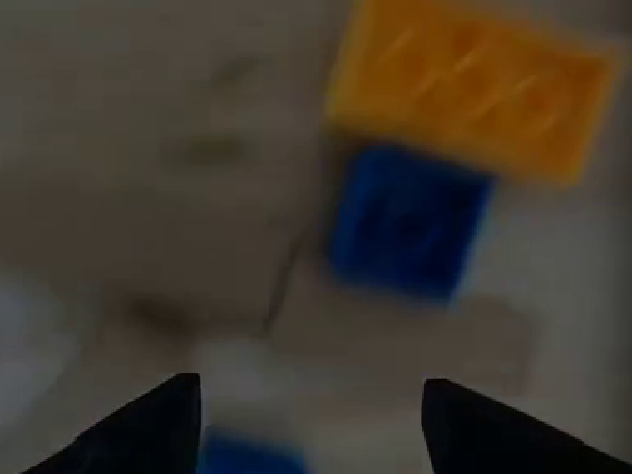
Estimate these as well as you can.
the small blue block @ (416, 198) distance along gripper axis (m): 0.039
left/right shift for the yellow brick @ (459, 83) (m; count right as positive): 0.035
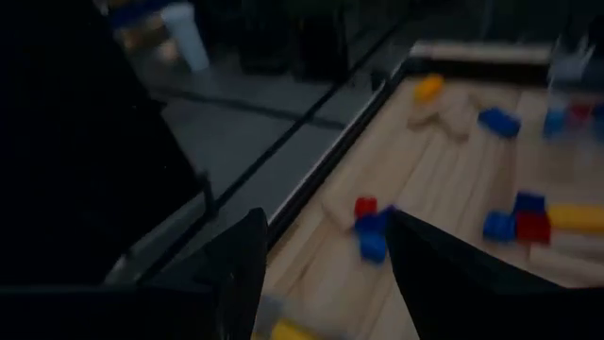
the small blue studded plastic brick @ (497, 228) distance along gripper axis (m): 0.246
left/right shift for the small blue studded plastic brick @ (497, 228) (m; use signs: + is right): 0.238
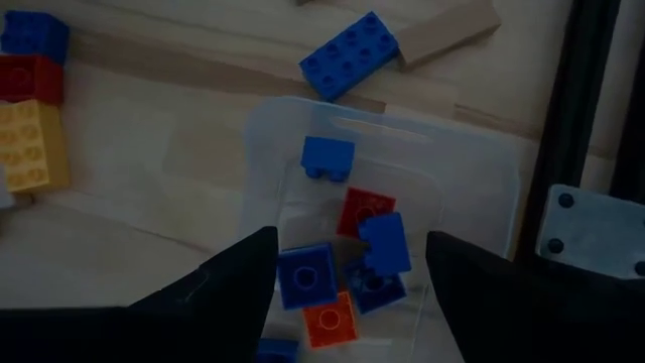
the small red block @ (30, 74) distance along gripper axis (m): 0.153
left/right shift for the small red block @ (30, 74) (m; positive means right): -0.226
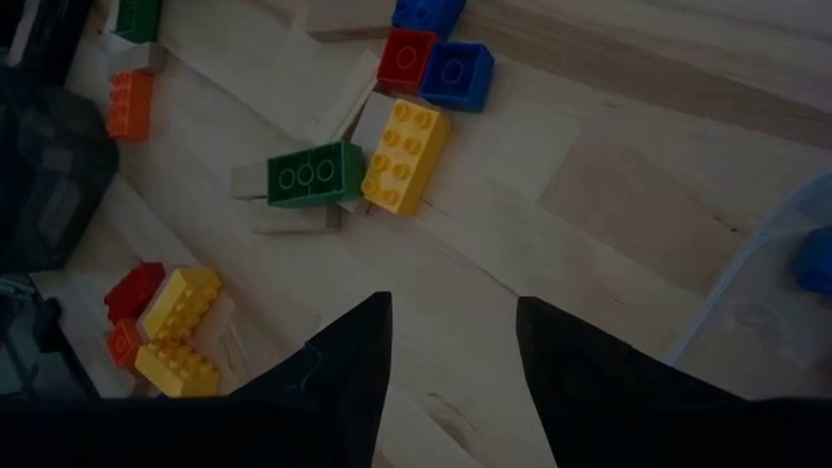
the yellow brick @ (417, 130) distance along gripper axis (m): 0.157
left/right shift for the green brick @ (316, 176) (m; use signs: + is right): -0.074
